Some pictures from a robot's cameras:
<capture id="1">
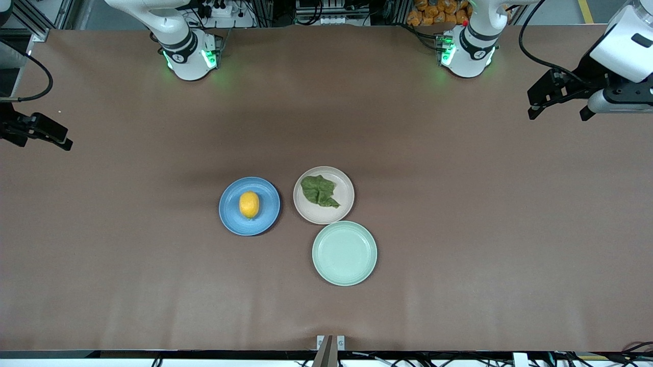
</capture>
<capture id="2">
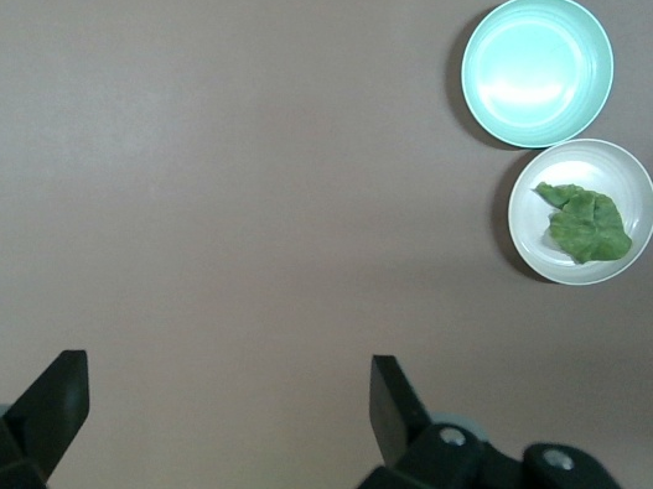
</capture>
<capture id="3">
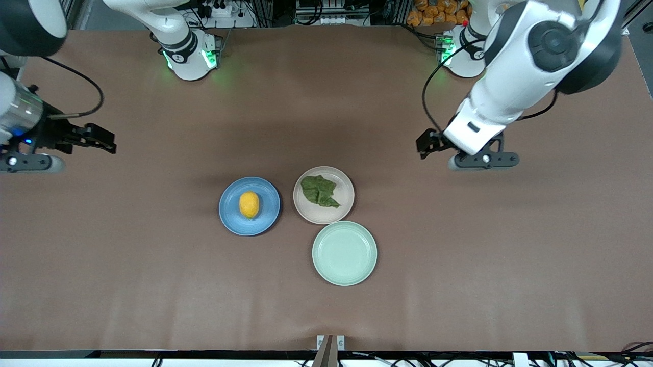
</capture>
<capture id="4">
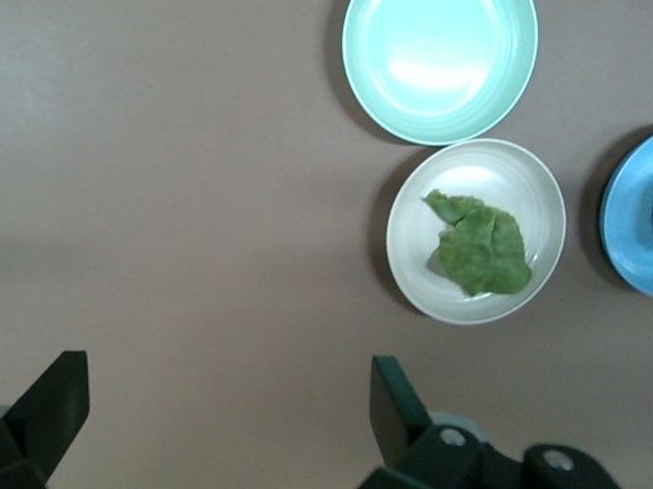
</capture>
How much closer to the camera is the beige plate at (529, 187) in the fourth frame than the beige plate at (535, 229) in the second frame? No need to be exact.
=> 0.15 m
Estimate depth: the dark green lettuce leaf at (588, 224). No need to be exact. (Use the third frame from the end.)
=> 0.64 m
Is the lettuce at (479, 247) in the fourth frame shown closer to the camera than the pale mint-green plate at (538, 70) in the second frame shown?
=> Yes
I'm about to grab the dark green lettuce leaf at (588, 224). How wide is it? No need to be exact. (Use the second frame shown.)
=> 0.09 m
